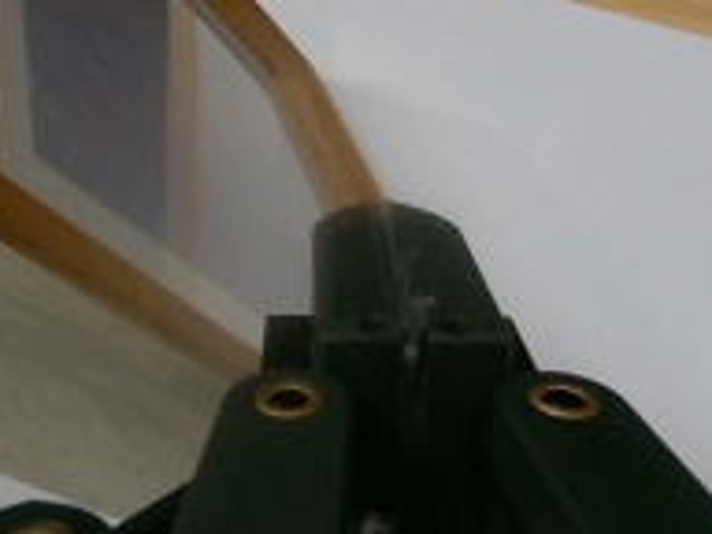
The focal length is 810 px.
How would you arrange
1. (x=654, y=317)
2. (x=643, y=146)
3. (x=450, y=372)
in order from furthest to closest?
1. (x=643, y=146)
2. (x=654, y=317)
3. (x=450, y=372)

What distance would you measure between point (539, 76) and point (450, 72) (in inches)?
1.45

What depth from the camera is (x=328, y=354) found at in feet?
0.263

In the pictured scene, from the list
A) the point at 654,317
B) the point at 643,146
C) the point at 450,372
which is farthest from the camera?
the point at 643,146

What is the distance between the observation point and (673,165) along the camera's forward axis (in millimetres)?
284

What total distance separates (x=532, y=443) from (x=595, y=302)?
191 millimetres

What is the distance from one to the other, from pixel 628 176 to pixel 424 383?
22.5cm

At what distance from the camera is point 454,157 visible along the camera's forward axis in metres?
0.305

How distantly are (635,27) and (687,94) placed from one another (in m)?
0.050

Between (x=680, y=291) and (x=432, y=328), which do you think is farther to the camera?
(x=680, y=291)

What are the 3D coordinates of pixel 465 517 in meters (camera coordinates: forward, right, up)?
(0.084, 0.011, -0.025)

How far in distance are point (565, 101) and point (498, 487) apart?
26.3 cm

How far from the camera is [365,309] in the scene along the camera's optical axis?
86 mm

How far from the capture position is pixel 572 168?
0.290 meters

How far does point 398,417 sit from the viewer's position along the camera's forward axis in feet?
0.271

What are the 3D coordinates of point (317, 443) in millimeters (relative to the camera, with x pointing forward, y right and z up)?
(67, -3, -15)

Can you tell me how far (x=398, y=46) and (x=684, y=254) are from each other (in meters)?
0.163

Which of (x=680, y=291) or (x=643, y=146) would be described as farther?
(x=643, y=146)

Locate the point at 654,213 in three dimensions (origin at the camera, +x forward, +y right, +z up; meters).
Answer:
(0.271, 0.097, 0.018)

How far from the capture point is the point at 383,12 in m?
0.383

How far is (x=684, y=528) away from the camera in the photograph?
0.191 ft

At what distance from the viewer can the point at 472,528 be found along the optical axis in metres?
0.084
